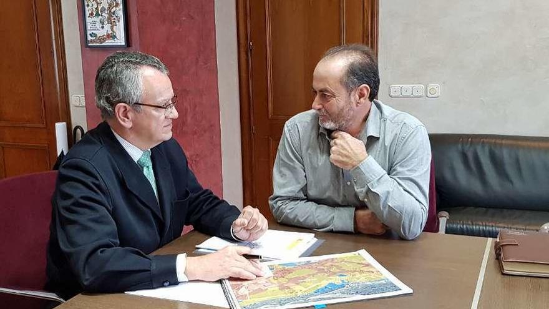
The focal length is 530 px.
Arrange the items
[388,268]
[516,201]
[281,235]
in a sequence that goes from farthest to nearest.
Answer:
1. [516,201]
2. [281,235]
3. [388,268]

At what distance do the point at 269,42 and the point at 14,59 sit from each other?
191 cm

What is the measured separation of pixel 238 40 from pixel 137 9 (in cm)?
116

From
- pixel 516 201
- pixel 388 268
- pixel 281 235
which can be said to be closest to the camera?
pixel 388 268

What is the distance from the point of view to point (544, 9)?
3.23m

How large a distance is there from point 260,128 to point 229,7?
920mm

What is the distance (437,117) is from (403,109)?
0.74 feet

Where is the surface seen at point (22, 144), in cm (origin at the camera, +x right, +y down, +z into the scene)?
(-193, -8, 407)

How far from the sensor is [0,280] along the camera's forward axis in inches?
61.4

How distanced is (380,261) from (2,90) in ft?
12.0

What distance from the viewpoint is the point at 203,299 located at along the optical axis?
1.21 meters

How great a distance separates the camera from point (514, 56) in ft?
11.0

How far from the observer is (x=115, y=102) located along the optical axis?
1.53 metres

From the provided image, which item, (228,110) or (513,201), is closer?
(513,201)

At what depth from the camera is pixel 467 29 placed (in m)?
3.41

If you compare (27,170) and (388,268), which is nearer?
(388,268)

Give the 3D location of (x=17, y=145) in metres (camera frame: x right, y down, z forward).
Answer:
(-1.98, -0.07, 4.10)

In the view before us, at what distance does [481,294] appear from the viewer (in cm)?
120

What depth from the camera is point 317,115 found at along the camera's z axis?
6.40ft

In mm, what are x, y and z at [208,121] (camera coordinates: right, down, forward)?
(-480, -241, 3863)

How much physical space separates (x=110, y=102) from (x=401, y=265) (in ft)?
3.05

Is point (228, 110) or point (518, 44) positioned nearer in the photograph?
point (518, 44)

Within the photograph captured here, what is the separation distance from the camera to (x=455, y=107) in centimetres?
351
